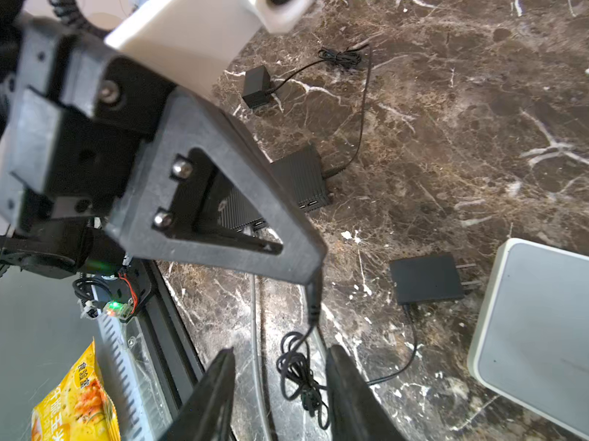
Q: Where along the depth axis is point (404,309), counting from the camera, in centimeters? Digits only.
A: 22.9
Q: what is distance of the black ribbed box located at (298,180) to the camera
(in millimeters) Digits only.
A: 283
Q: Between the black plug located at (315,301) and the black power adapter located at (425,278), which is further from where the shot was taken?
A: black power adapter
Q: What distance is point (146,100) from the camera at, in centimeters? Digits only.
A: 8.0
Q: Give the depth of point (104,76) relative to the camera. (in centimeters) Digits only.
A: 6.7
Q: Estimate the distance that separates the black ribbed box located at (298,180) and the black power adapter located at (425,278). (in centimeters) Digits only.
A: 15.4
